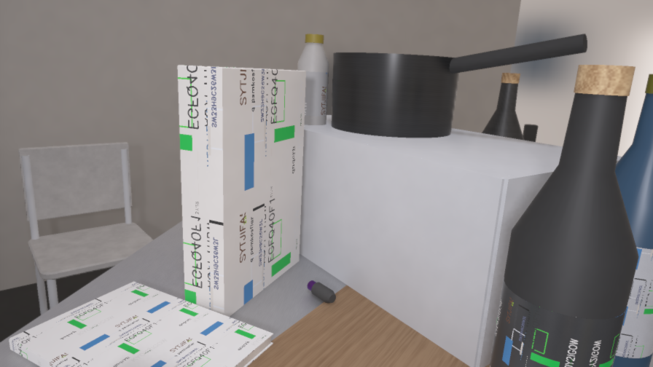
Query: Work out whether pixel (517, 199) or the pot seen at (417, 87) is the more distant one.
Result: pot seen at (417, 87)
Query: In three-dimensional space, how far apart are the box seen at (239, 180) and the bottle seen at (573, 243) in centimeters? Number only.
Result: 34.6
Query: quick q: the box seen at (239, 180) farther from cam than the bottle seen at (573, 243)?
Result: yes
